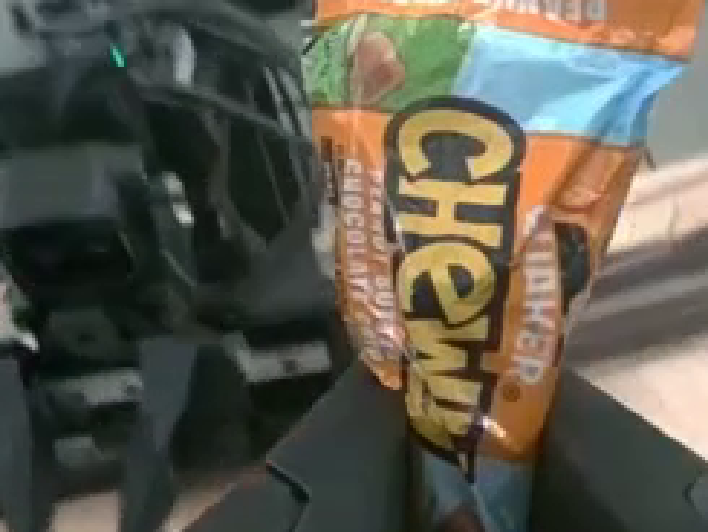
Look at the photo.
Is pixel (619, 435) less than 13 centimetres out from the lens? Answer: Yes.
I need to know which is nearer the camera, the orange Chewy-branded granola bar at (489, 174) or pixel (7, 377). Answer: The orange Chewy-branded granola bar at (489, 174).
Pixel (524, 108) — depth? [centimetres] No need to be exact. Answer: 8 centimetres.
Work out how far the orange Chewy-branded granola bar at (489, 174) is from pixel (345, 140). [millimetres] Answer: 14 millimetres.
